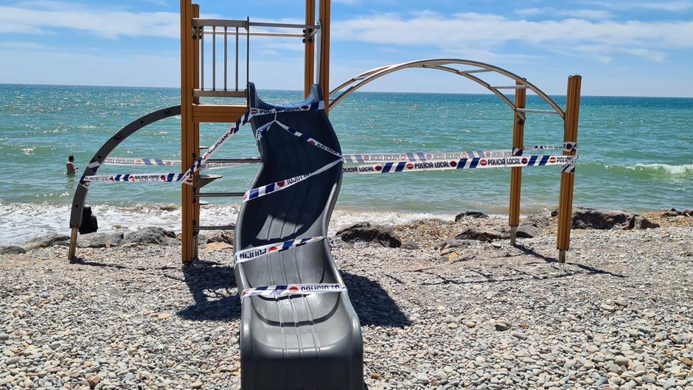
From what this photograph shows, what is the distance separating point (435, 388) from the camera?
4.40 metres

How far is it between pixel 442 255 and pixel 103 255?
4.49 meters

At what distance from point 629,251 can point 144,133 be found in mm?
35748

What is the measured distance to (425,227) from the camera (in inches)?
497

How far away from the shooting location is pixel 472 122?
56.3m

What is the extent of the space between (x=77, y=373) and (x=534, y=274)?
481cm

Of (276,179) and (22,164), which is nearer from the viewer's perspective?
(276,179)

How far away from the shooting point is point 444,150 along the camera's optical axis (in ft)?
113

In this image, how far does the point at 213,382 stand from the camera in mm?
4507

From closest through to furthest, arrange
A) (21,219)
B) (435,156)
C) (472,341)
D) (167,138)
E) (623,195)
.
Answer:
(472,341)
(435,156)
(21,219)
(623,195)
(167,138)

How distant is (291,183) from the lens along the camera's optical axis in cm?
647

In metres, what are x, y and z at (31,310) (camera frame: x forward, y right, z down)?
(5.75, -2.78, 1.01)

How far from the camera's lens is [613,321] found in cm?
554

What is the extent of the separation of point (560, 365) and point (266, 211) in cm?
309

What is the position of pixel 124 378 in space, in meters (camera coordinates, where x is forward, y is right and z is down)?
(4.50, -1.52, 1.26)

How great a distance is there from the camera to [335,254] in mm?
8750

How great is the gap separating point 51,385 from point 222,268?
3293 mm

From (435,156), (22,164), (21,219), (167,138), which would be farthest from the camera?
(167,138)

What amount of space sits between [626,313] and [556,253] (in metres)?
2.87

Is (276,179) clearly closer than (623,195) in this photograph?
Yes

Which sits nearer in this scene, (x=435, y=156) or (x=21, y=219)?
(x=435, y=156)

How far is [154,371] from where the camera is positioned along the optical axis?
15.2ft

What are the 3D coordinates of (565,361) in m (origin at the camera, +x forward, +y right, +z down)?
(4.72, 1.58, 1.20)
